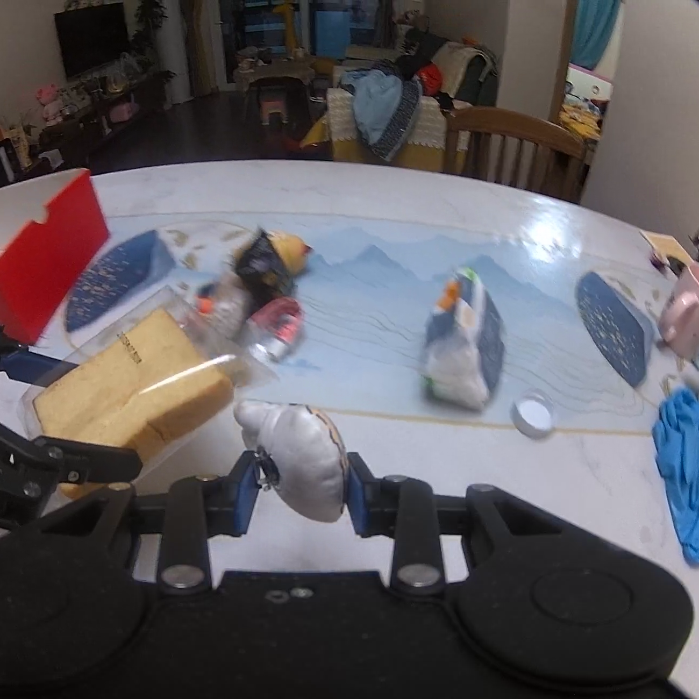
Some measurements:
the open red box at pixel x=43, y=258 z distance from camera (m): 0.362
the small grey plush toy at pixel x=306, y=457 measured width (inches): 0.9
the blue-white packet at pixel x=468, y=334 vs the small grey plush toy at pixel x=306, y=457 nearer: small grey plush toy
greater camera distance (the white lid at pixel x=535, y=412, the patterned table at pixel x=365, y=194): patterned table
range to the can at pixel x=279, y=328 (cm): 33.7
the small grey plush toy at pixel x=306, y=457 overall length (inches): 1.8
